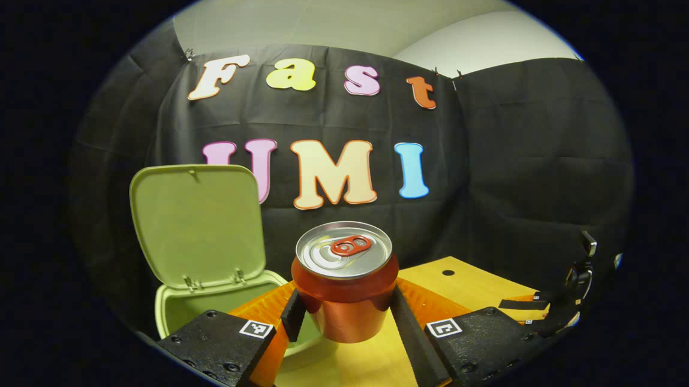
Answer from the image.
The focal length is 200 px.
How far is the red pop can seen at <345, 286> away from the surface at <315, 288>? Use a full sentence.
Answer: From the red pop can seen at <345, 286> to the surface at <315, 288> it is 16 mm.
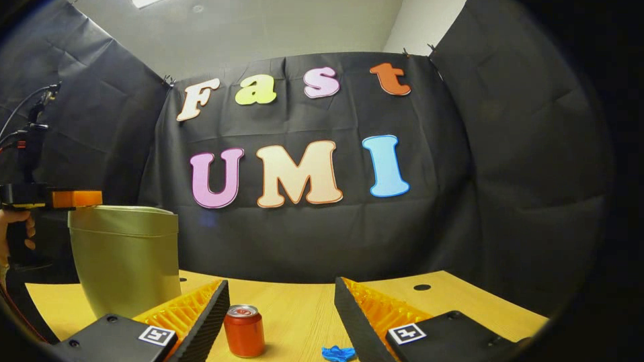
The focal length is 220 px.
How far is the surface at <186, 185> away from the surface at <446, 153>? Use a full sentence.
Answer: From the surface at <186, 185> to the surface at <446, 153> it is 1288 mm.
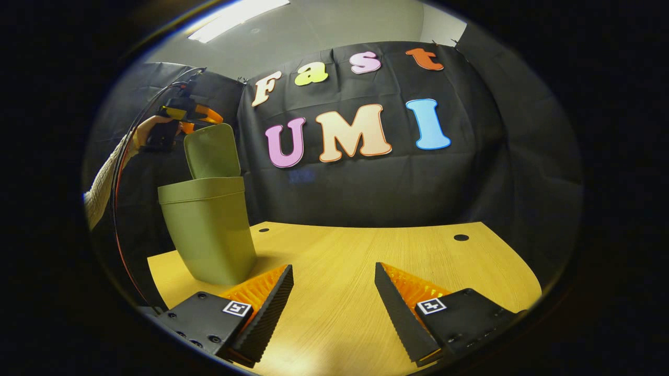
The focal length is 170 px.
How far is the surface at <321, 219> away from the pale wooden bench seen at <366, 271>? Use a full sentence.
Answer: From the surface at <321, 219> to the pale wooden bench seen at <366, 271> it is 568 mm.
